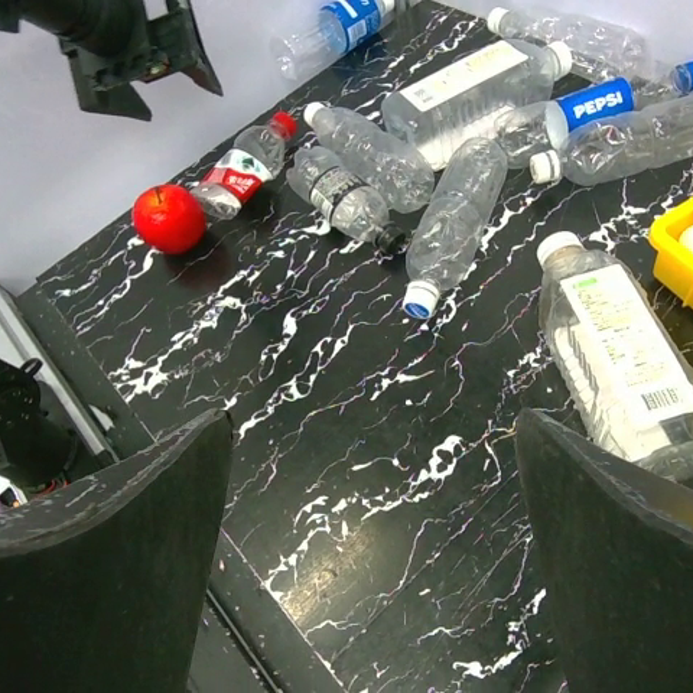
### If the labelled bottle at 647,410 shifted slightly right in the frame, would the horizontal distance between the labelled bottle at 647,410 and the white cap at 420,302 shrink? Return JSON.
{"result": "no"}

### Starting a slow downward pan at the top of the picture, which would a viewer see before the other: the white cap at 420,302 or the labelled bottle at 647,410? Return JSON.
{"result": "the white cap"}

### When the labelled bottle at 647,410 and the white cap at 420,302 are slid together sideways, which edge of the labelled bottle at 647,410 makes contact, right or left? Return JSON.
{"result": "left"}

